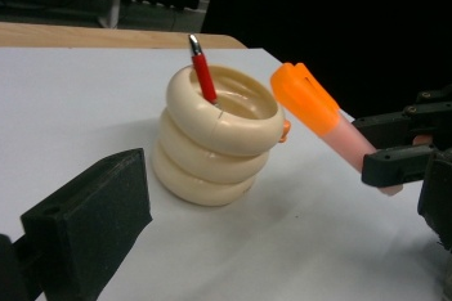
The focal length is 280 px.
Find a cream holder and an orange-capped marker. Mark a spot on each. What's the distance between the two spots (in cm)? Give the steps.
Cream holder: pixel (214, 143), depth ≈ 20.6 cm
Orange-capped marker: pixel (300, 93), depth ≈ 13.4 cm
Difference in the image plane ≈ 5.7 cm
Depth difference = 20.6 − 13.4 = 7.2 cm
Distance = √(difference in the image plane² + depth difference²) = √(5.7² + 7.2²) = 9.2 cm
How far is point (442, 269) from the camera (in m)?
0.333
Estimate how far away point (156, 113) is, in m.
0.325
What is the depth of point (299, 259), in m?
0.257
